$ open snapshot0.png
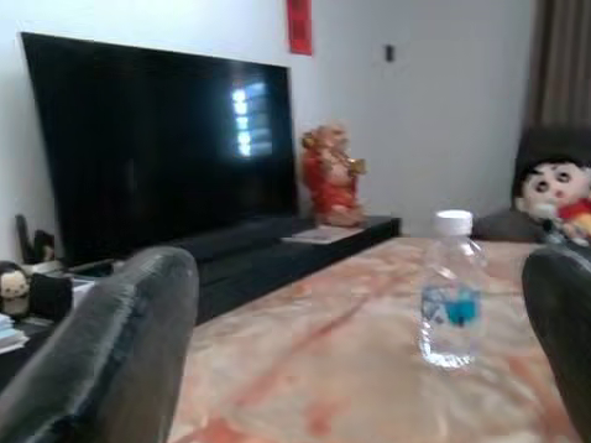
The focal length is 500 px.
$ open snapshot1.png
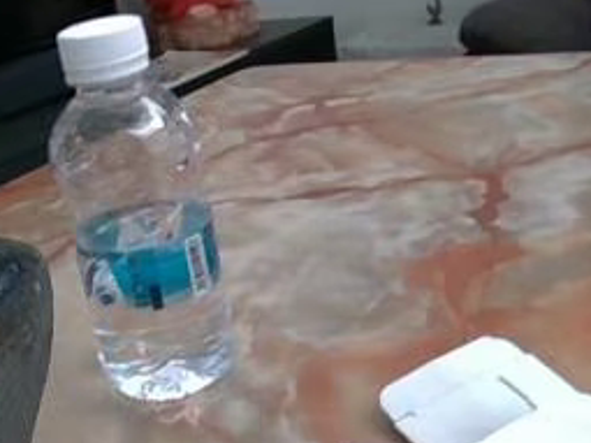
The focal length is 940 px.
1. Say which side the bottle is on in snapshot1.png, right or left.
Left.
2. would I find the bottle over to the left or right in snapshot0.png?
Right.
